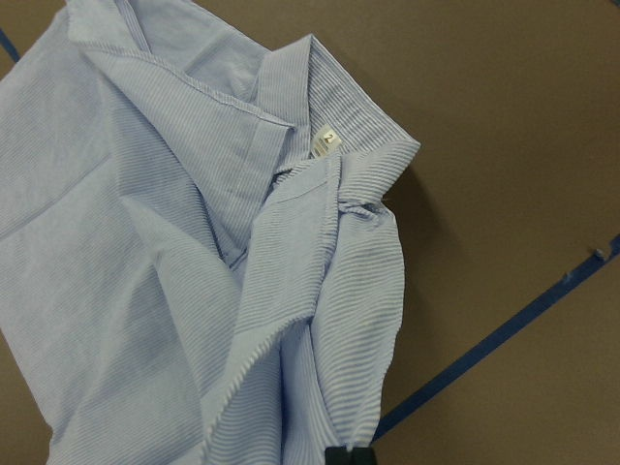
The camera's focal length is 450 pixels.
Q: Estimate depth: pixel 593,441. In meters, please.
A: 0.290 m
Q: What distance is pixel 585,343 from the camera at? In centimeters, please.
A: 29.3 cm
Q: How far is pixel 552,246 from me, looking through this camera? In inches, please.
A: 11.9 in
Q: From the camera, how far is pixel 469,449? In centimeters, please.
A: 30.7 cm
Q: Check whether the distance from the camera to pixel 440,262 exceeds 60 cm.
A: no
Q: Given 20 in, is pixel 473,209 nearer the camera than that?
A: yes
